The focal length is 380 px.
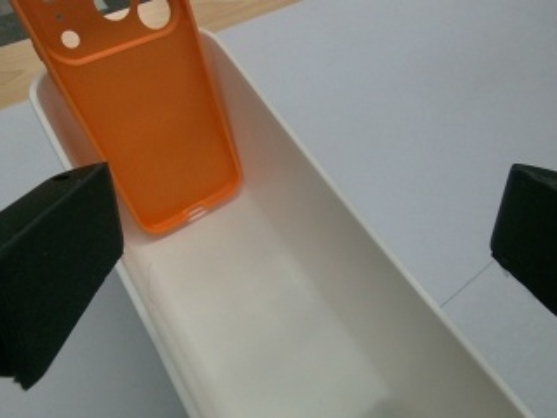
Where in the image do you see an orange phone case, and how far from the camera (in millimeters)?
(148,131), 215 millimeters

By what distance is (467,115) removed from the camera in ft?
1.071

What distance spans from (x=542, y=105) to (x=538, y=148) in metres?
0.056

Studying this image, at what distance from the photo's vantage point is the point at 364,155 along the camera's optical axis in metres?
0.294

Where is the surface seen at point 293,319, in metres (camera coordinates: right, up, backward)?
(0.009, -0.066, -0.226)

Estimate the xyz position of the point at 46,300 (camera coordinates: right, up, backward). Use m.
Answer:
(-0.040, -0.016, -0.064)

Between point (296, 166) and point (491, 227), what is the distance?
0.576ft

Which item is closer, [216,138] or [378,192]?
[216,138]

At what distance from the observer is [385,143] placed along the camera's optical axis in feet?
0.991

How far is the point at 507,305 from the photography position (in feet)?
0.806

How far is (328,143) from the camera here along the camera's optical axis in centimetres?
29.6

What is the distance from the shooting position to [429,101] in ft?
1.084

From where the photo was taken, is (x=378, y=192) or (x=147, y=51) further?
(x=378, y=192)

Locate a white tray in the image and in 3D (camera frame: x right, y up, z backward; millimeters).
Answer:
(305, 288), at (17, -49, -235)

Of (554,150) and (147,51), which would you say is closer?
(147,51)

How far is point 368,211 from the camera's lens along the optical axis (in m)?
0.270

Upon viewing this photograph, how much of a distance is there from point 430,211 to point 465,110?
4.60 inches

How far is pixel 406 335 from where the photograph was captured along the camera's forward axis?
169mm

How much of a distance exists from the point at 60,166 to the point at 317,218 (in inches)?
7.51
